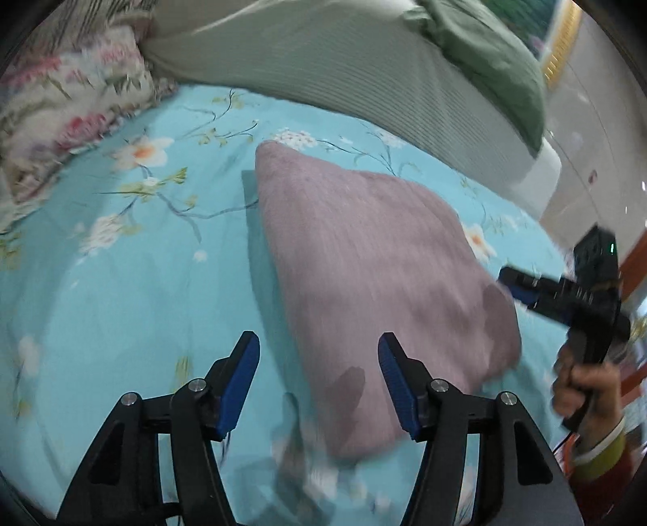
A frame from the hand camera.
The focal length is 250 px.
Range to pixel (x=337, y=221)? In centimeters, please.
19.8
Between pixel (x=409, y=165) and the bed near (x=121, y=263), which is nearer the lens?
bed near (x=121, y=263)
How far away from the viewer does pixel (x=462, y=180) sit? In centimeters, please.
51.4
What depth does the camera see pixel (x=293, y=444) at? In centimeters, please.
12.7
